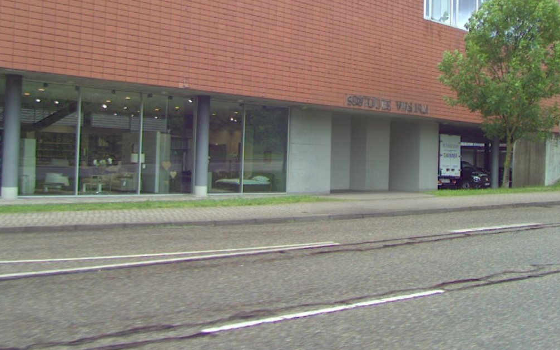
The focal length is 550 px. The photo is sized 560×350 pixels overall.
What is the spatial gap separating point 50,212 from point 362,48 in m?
18.2

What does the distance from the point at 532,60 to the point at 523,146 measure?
14.5 m

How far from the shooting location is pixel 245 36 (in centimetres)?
2199

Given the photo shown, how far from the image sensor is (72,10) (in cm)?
1748

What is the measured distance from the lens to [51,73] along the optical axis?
17920mm

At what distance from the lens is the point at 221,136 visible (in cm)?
3447

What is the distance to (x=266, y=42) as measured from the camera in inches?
892

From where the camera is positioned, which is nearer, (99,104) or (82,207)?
(82,207)

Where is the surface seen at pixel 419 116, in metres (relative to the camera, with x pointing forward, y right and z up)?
(32.08, 8.04, 3.31)

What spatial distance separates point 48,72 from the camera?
1786 centimetres

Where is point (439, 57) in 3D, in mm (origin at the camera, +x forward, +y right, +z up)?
(24834, 7157, 5112)

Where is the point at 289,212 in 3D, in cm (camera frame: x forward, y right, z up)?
(1341, 22, -86)

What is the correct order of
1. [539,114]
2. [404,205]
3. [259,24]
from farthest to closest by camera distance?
[539,114]
[259,24]
[404,205]

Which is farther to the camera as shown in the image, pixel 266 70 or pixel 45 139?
pixel 45 139

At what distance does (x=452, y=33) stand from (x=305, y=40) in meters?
11.2

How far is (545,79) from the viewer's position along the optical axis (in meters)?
22.6

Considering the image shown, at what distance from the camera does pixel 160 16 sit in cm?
1959

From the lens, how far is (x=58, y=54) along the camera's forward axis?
56.7ft

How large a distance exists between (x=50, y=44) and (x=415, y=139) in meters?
22.0

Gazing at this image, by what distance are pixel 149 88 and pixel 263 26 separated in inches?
211

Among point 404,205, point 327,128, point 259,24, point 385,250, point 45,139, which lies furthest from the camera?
point 45,139

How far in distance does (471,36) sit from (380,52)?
4.23m

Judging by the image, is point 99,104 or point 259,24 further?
point 99,104
